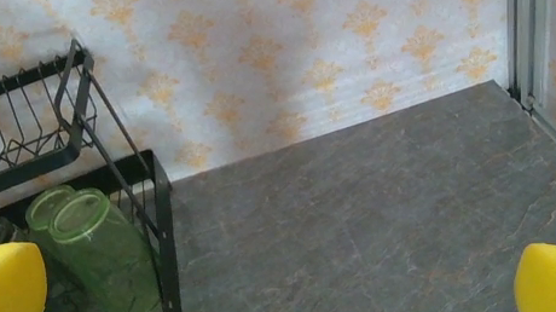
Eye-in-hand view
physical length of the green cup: 15.2 cm
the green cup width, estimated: 7.2 cm
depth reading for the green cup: 44.8 cm
